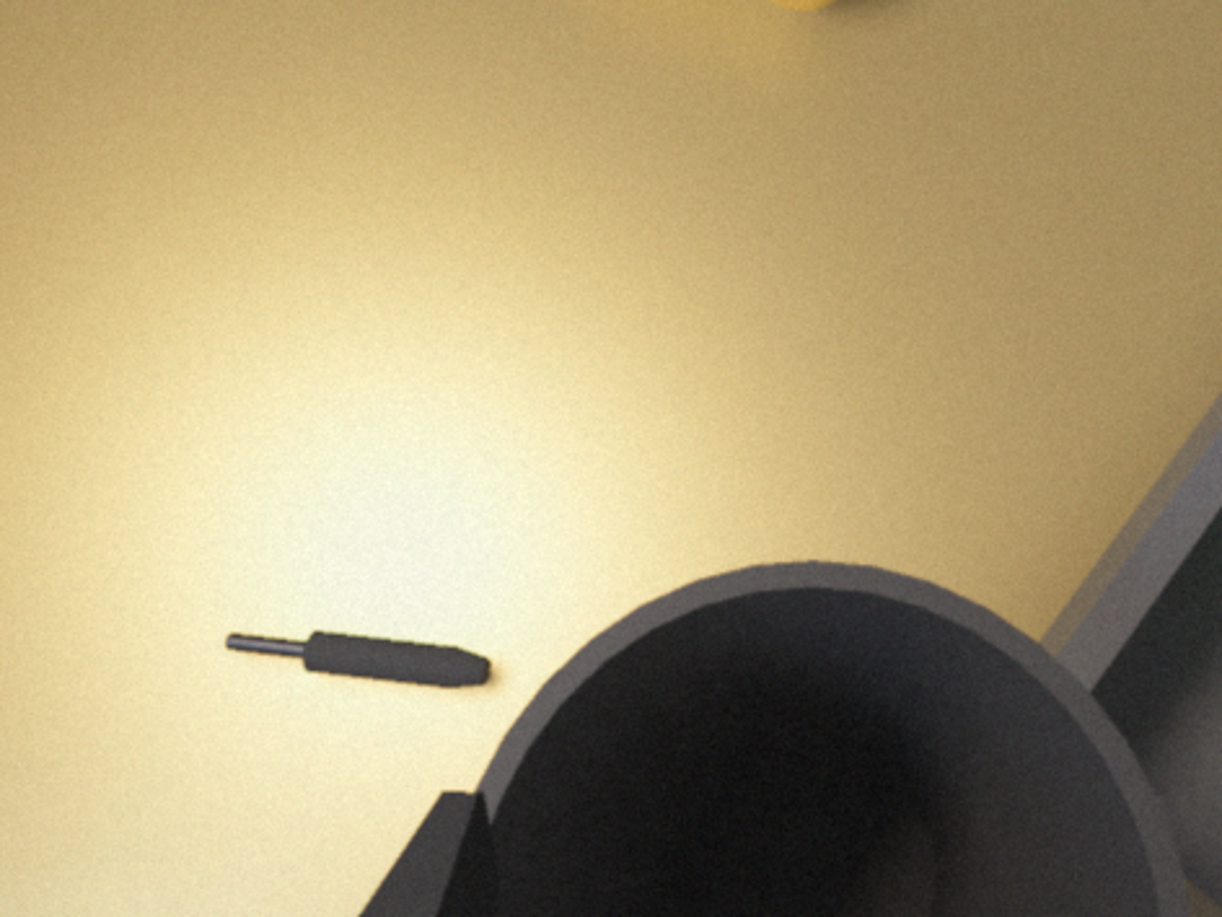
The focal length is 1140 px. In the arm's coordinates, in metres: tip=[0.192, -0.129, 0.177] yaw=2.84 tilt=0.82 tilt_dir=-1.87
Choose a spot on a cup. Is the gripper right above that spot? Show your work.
Cup: at (827, 819)
Spot straight below the gripper: (948, 823)
Error right in the picture ≈ -0.020 m
Error up in the picture ≈ 0.000 m
Picture right, in the arm's axes = (cos(yaw), sin(yaw)) = (cos(2.84), sin(2.84)) = (-0.955, 0.297)
Picture up, in the arm's axes = (-sin(yaw), cos(yaw)) = (-0.297, -0.955)
Move = error right × picture right + error up × picture up = -0.020 × (-0.955, 0.297) + 0.000 × (-0.297, -0.955) = (0.019, -0.006) m
Goal = tip + move = (0.192, -0.129) + (0.019, -0.006) = (0.211, -0.135) m
Length of the move = √(0.019² + (-0.006)²) = 0.01992 m
Lined up (within 0.02 m)? 0.01992 < 0.02, so yes
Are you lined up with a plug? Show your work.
Plug: at (374, 659)
Spot straight below the gripper: (948, 823)
Error right in the picture ≈ -0.111 m
Error up in the picture ≈ 0.029 m
Picture right, in the arm's axes = (cos(yaw), sin(yaw)) = (cos(2.84), sin(2.84)) = (-0.955, 0.297)
Picture up, in the arm's axes = (-sin(yaw), cos(yaw)) = (-0.297, -0.955)
Move = error right × picture right + error up × picture up = -0.111 × (-0.955, 0.297) + 0.029 × (-0.297, -0.955) = (0.097, -0.061) m
Goal = tip + move = (0.192, -0.129) + (0.097, -0.061) = (0.289, -0.190) m
Length of the move = √(0.097² + (-0.061)²) = 0.115 m
Lined up (within 0.02 m)? 0.115 ≥ 0.02, so no
